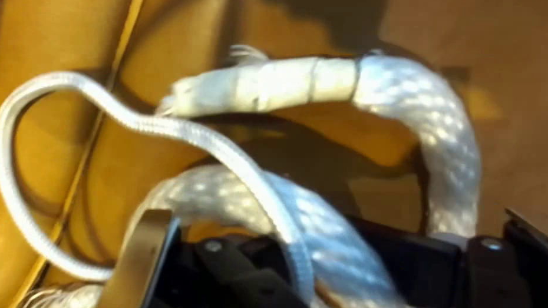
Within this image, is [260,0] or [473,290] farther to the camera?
[260,0]

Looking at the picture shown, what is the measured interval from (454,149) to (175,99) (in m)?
0.106

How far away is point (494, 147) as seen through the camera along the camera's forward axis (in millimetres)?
171

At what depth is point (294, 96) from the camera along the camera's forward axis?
0.530 ft

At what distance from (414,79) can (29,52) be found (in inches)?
6.02

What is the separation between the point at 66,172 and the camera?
0.205 meters

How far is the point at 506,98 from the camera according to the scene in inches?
6.47

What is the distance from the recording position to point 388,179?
0.595ft

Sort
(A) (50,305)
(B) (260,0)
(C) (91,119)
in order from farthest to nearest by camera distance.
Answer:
(A) (50,305), (C) (91,119), (B) (260,0)

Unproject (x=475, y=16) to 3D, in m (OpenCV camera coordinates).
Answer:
(0.069, -0.047, 0.156)

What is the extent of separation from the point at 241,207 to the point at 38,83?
0.106 m

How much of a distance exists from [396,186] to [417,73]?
0.050 metres

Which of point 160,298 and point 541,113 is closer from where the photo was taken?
point 160,298

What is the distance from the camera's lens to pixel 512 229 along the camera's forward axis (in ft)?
0.422

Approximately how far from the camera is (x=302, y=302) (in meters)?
0.093

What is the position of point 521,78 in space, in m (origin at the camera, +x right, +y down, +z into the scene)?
(0.088, -0.027, 0.161)

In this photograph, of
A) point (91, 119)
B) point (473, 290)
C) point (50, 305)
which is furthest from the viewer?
point (50, 305)

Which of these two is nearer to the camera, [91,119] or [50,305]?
[91,119]

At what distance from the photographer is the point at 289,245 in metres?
0.125

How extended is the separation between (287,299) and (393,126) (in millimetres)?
100

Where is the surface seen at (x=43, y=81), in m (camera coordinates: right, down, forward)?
(-0.097, -0.030, 0.177)

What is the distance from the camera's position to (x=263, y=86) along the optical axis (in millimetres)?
161

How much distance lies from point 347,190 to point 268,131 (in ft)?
0.139
